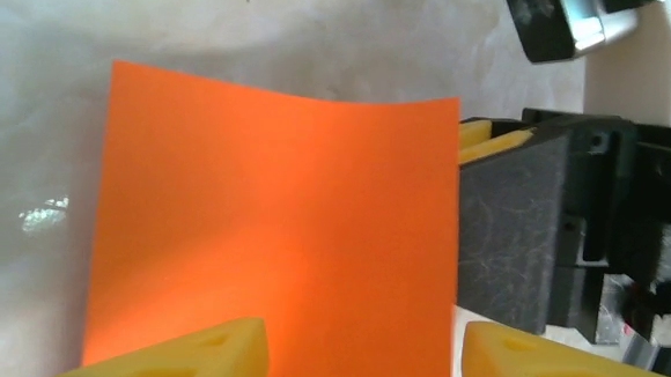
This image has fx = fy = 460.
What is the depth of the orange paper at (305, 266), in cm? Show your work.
True size: about 9.2 cm
Endpoints: (95, 244), (454, 283)
Apparent size = sqrt((454 - 95)^2 + (283 - 244)^2) = 361 px
Depth = focal length * true size / apparent size = 460 * 9.2 / 361 = 11.7 cm
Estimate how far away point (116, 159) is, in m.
0.120
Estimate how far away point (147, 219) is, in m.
0.122
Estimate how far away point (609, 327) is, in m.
0.128
